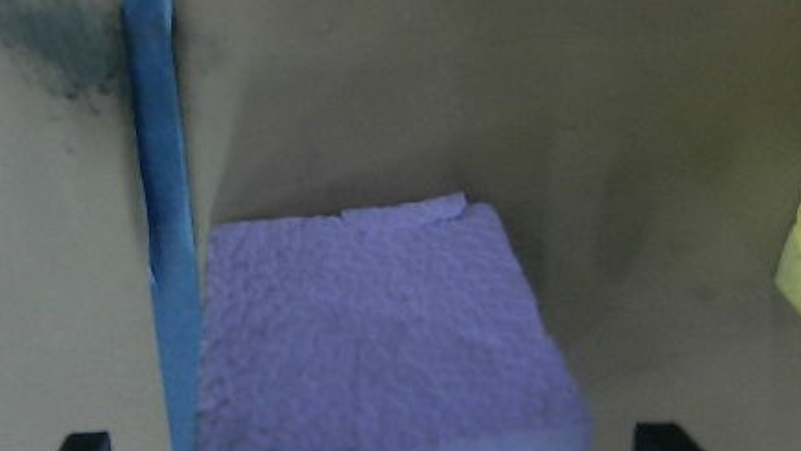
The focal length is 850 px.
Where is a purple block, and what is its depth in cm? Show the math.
Location: (394, 424)
Opposite edges: (201, 388), (575, 388)
Size in pixels = 575 - 201 = 374 px
Physical size ~ 5.6 cm
Distance = focal length * physical size / size in pixels = 850 * 5.6 / 374 = 12.7 cm
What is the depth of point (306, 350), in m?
0.137
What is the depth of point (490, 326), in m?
0.139
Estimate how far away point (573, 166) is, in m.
0.170
